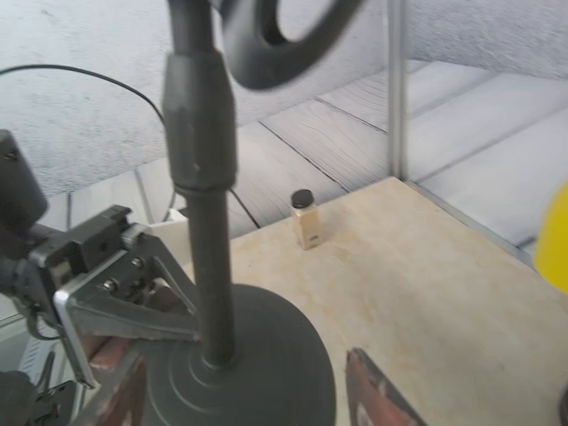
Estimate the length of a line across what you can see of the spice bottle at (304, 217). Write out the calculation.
Real span ≈ 11.3 cm
Endpoints: (301, 189), (309, 248)
Span in the image = √((309 - 301)² + (248 - 189)²) = 60 px
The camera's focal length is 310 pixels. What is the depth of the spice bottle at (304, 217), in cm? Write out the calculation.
Distance = focal length × real span / span in the image = 310 × 11.3 / 60 = 58.4 cm
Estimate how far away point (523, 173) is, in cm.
47.5
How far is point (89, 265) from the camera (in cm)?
18.3
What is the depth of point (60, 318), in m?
0.18
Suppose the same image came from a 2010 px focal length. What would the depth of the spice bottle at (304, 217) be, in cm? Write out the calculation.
Distance = focal length × real span / span in the image = 2010 × 11.3 / 60 = 378.6 cm
